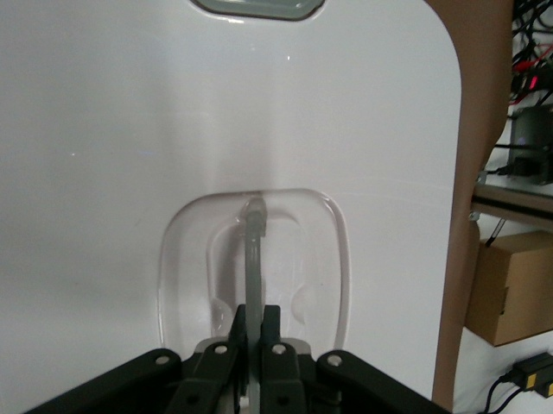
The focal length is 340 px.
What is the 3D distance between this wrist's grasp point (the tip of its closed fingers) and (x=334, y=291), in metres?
0.047

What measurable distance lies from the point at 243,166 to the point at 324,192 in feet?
0.140

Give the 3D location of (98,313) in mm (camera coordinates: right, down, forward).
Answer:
(-81, 46, 148)

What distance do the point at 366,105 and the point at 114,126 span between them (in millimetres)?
122

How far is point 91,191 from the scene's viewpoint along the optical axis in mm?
136

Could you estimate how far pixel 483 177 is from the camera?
0.510 metres

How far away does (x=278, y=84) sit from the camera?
160mm

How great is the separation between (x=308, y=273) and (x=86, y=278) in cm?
10.2

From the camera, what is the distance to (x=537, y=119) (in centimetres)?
50.6

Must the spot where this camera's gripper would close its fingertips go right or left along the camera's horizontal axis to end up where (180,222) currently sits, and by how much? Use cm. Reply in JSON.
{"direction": "left", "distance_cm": 3.4}

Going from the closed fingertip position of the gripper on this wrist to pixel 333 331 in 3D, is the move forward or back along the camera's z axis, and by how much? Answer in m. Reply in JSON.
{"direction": "forward", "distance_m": 0.020}

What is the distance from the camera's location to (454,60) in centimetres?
17.1

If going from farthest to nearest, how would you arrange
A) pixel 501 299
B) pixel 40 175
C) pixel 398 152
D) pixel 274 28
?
pixel 501 299
pixel 398 152
pixel 274 28
pixel 40 175

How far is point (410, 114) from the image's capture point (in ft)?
0.580

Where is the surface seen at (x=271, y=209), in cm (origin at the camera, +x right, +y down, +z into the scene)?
(-0.4, -0.1, 16.2)

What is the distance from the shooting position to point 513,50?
19.66 inches

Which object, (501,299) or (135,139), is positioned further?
(501,299)

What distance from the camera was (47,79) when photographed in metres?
0.134

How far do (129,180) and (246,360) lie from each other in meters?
0.088

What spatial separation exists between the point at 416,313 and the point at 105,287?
6.58 inches

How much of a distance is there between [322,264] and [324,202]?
3.3cm

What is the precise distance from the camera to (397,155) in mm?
181

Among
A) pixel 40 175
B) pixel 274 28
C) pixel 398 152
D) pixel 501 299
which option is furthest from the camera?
pixel 501 299

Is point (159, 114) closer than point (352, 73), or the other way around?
point (159, 114)

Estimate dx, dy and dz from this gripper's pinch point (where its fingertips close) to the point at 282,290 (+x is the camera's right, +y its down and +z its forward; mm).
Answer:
(12, -22, 4)

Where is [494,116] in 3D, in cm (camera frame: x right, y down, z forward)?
(32.1, -14.0, 49.5)
